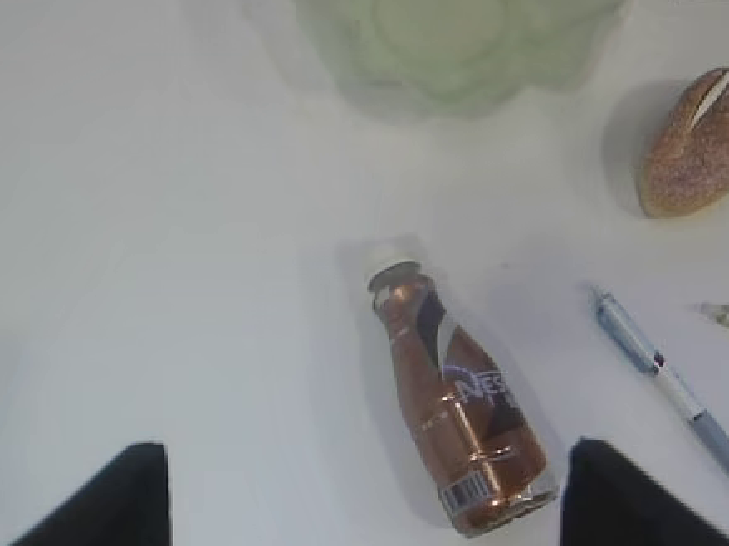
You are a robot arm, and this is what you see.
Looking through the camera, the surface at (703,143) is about 46.8 centimetres away.
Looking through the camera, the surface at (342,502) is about 44.3 centimetres away.
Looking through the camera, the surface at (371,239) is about 50.0 centimetres away.
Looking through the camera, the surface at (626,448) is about 46.0 centimetres away.
